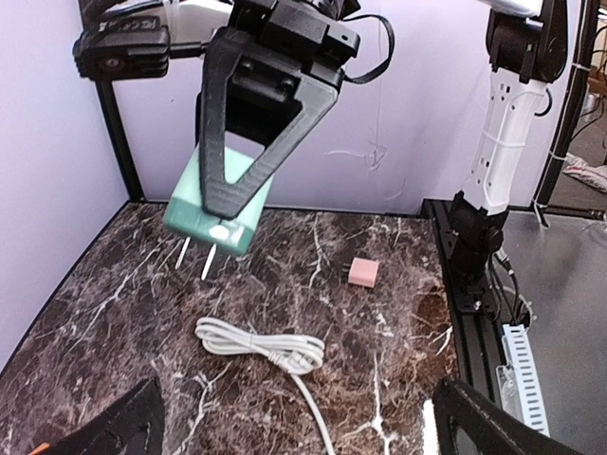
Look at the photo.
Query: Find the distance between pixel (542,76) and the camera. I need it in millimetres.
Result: The camera is 268 mm from pixel (542,76).
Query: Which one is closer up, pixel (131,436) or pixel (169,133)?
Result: Looks like pixel (131,436).
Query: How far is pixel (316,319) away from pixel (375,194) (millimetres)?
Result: It comes to 350 mm.
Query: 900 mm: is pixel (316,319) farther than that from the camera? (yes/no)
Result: no
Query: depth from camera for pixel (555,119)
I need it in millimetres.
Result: Pixel (555,119) sits about 506 mm away.
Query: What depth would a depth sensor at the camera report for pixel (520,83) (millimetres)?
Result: It's 287 mm away.
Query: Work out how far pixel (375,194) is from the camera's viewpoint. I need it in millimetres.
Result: I'd say 704 mm.
